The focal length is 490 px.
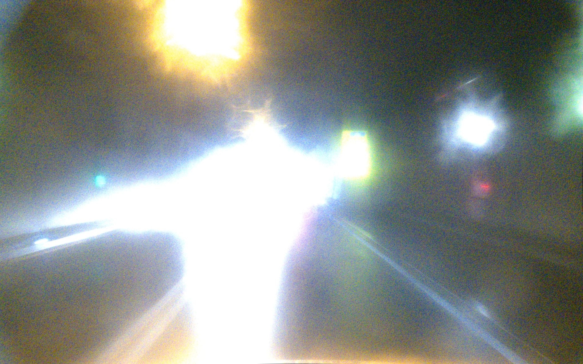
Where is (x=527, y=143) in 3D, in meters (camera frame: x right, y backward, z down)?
(6.20, -13.13, -0.91)

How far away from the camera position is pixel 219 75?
16.3m

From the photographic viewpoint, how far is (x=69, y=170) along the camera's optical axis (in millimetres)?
15023

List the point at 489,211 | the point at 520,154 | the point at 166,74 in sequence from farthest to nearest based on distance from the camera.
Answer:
the point at 166,74 → the point at 489,211 → the point at 520,154

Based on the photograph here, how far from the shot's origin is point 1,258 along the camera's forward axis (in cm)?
865

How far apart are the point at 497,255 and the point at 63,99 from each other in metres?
12.0

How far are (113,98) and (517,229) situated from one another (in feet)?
45.7

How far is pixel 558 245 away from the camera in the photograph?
9712mm

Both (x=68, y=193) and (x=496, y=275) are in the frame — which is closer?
(x=496, y=275)

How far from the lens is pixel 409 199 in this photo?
32.7 m

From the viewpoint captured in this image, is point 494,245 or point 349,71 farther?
point 349,71

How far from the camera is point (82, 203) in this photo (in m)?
15.6

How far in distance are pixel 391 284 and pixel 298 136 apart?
11246 millimetres

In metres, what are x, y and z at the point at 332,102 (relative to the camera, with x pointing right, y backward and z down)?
(2.48, -33.07, -4.96)

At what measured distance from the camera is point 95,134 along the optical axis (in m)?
16.8

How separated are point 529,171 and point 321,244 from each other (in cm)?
2130

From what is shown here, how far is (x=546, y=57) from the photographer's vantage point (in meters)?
11.0

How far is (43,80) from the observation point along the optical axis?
41.8ft

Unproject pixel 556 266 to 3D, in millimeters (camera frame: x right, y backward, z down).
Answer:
(4466, -8410, 1425)

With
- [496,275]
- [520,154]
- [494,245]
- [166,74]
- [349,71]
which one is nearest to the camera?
[496,275]

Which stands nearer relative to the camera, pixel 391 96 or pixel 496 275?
pixel 496 275

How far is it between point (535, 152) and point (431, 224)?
4.69 metres

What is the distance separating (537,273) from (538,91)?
18.4 feet
